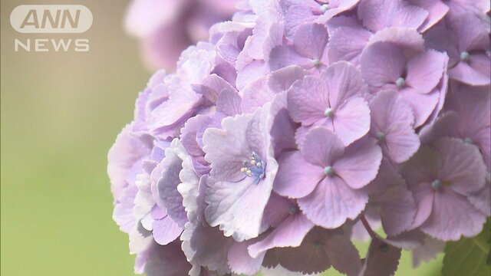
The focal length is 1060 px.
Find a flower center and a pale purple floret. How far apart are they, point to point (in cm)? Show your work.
Flower center: at (254, 168), depth ≈ 39.7 cm
Pale purple floret: at (240, 172), depth ≈ 40.3 cm
Offset in the image plane ≈ 0.6 cm
Depth offset = 40.3 - 39.7 = 0.6 cm
Distance = sqrt(offset in the image plane^2 + depth offset^2) = sqrt(0.6^2 + 0.6^2) = 0.8 cm
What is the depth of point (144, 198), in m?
0.43
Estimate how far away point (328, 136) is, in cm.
38.0
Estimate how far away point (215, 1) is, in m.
0.56
